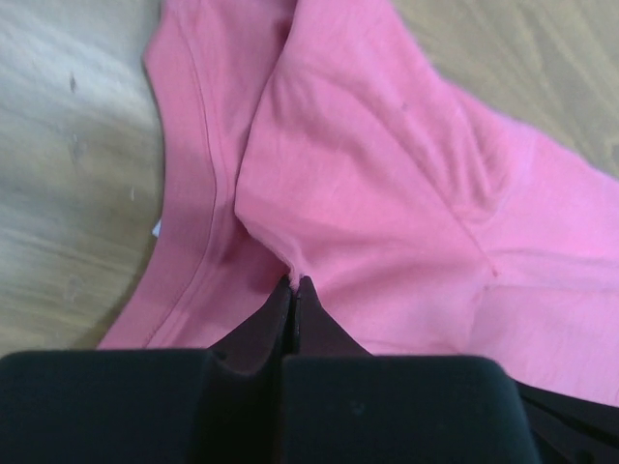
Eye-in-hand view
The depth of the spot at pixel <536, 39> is 10.5 in.
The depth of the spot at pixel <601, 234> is 14.6 in.
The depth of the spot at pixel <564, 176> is 12.4 in.
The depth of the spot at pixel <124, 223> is 6.6 in.
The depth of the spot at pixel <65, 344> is 6.6 in.
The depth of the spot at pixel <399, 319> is 9.5 in.
